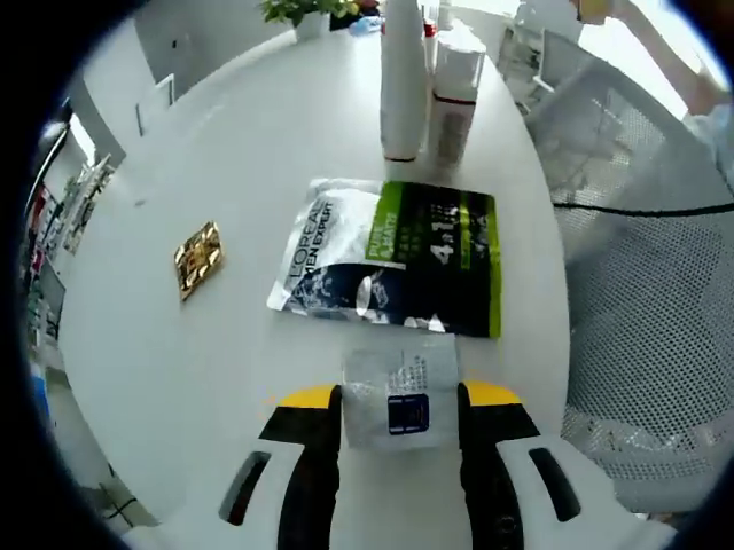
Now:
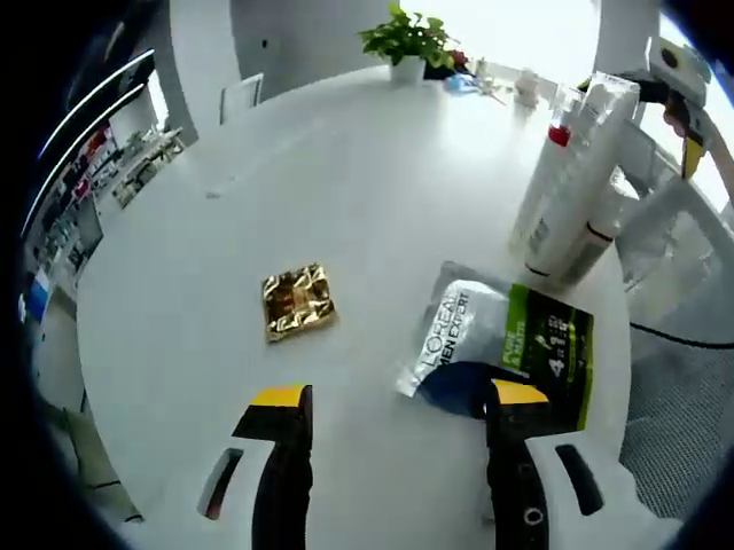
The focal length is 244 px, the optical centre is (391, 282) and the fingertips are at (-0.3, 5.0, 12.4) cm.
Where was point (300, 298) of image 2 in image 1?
[198, 255]
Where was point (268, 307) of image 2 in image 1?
[181, 272]
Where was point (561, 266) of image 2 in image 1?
[424, 147]
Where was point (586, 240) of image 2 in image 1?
[441, 111]
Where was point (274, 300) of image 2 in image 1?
[183, 265]
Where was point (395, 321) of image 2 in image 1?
[268, 246]
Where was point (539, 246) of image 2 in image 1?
[385, 133]
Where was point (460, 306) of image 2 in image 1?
[324, 215]
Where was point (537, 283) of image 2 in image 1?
[410, 174]
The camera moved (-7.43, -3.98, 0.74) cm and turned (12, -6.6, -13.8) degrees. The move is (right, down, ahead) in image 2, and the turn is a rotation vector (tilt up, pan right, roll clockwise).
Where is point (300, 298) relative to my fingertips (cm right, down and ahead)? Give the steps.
In image 1: (198, 255)
Lens distortion: too large to triangulate
Depth ≈ 19.1 cm
Right of the camera ≈ -7.5 cm
Down from the camera ≈ 1.4 cm
Offset = (right, down, depth) − fingertips = (-7.5, 1.4, 19.1) − (-0.3, 5.0, 12.4) = (-7.2, -3.6, 6.7) cm
Would closing now pinch that exact spot? no
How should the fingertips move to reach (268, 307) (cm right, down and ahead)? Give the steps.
In image 1: (181, 272)
Lens distortion: too large to triangulate
Depth ≈ 18.6 cm
Right of the camera ≈ -10.3 cm
Down from the camera ≈ 2.2 cm
Offset = (right, down, depth) − fingertips = (-10.3, 2.2, 18.6) − (-0.3, 5.0, 12.4) = (-10.0, -2.8, 6.2) cm
Would closing now pinch that exact spot? no
